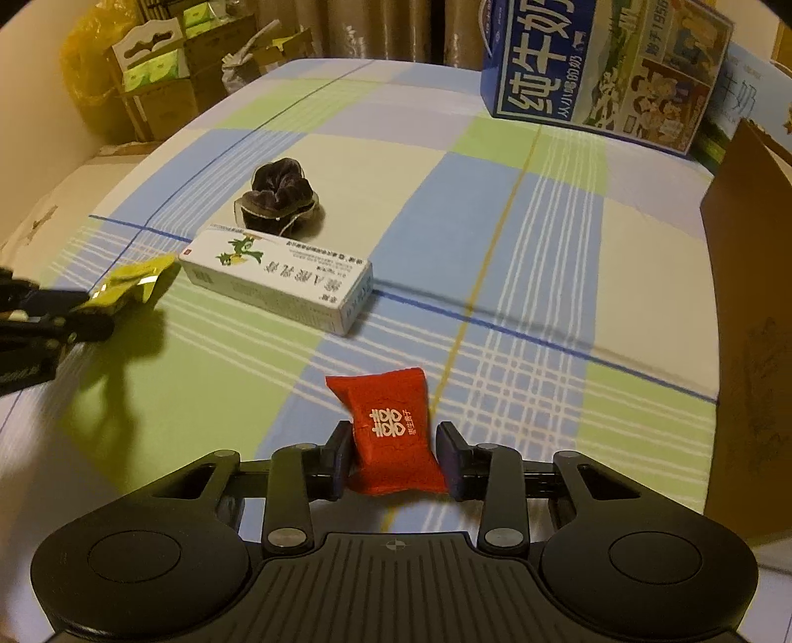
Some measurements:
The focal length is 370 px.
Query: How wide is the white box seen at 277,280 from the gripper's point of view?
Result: 4.5 centimetres
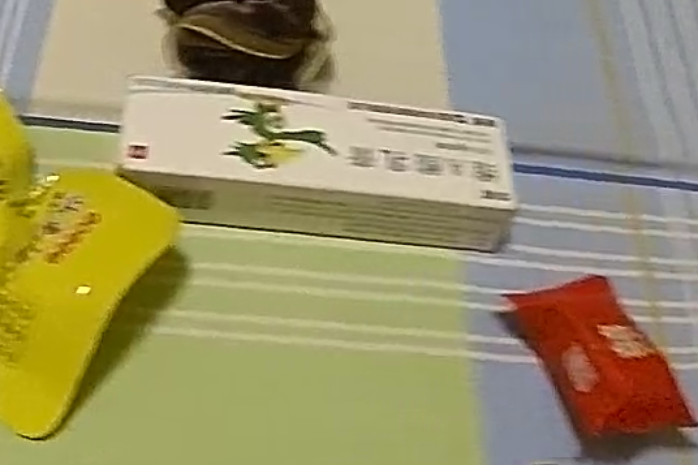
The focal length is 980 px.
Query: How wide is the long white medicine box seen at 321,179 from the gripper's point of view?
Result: 4.4 centimetres
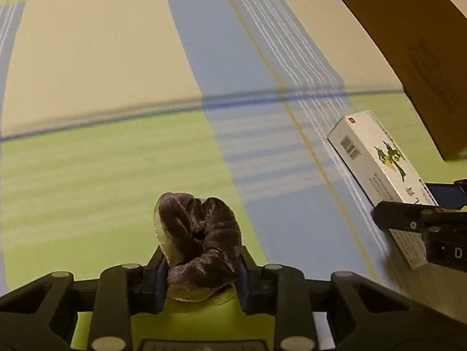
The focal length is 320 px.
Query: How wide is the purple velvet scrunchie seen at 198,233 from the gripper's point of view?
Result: 3.6 centimetres
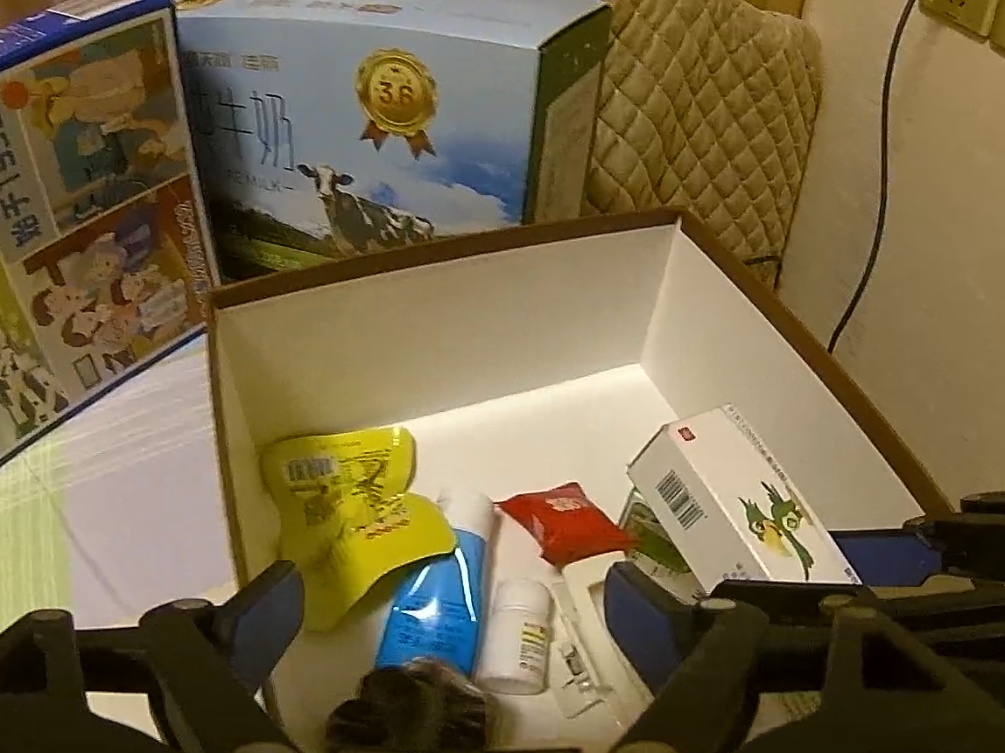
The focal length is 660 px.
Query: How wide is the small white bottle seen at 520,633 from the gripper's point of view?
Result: 2.8 centimetres
